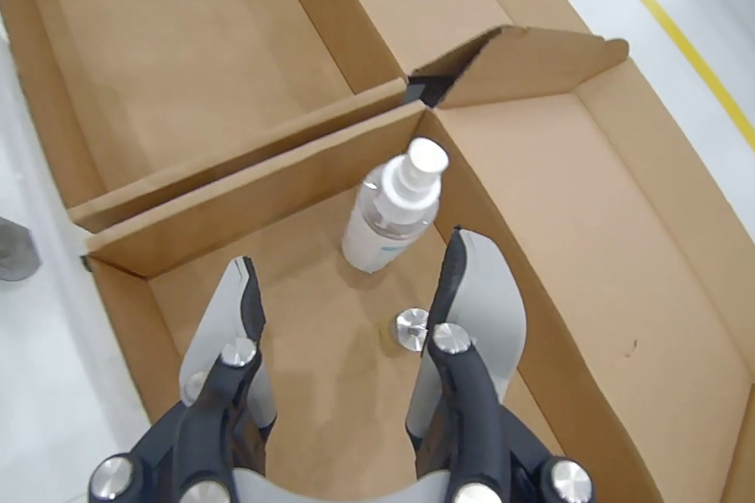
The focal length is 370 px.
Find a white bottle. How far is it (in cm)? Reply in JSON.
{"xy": [396, 206], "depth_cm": 15.8}
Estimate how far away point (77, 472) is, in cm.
21.8
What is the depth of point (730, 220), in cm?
30.4
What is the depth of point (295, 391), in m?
0.241
